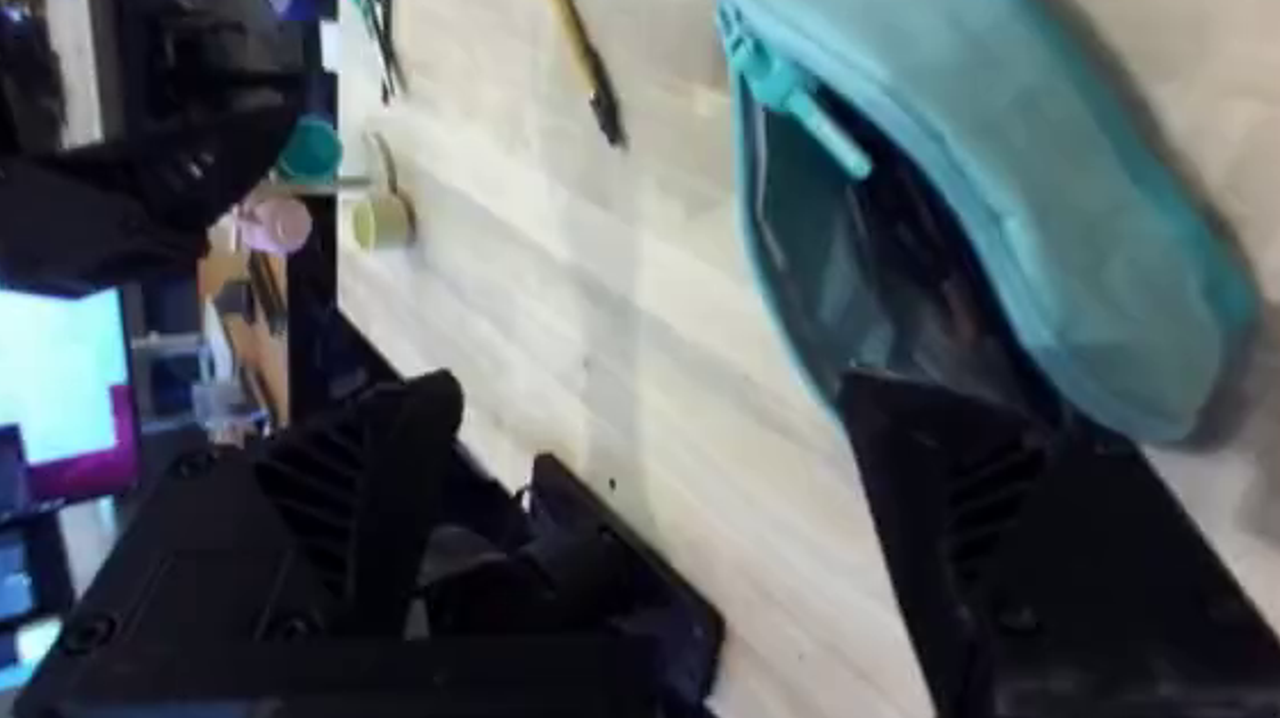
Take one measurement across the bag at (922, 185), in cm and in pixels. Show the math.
True span ≈ 14.0 cm
Edges: (740, 185), (1183, 185)
Span in the image = 1183 − 740 = 443 px
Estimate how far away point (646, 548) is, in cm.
53.9
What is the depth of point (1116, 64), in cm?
28.1
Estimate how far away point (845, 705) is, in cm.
42.3
